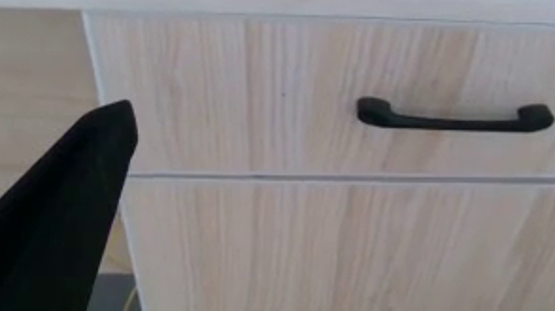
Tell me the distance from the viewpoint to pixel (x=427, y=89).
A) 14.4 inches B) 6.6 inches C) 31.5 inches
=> A
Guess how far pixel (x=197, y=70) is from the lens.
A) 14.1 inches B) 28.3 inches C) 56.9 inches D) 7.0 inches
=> A
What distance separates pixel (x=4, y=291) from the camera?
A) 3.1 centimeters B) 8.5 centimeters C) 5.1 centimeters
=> B
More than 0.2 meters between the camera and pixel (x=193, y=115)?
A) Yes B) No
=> A
